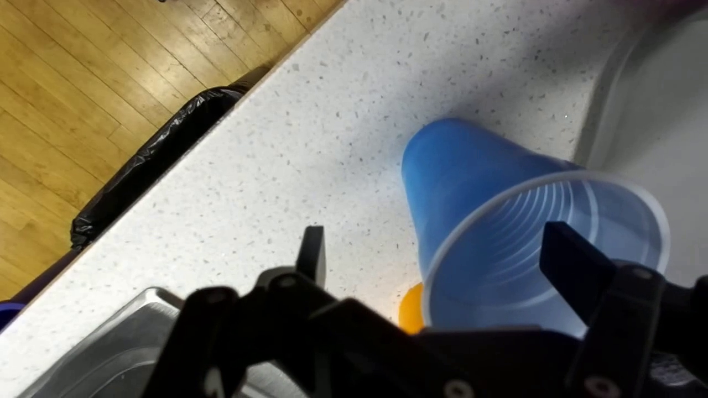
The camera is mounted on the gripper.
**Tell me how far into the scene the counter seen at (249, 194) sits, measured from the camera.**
Close to 0.248 meters.

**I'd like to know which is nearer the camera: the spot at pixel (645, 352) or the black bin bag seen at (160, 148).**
The spot at pixel (645, 352) is the nearer one.

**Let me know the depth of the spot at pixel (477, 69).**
Around 0.228 meters.

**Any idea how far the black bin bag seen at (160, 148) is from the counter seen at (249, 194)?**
Close to 0.424 meters.

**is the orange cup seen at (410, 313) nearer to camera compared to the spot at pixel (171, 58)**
yes

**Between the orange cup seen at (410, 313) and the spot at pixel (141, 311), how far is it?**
My estimate is 0.185 meters.

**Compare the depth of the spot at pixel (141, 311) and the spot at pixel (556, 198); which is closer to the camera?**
Closer: the spot at pixel (556, 198)

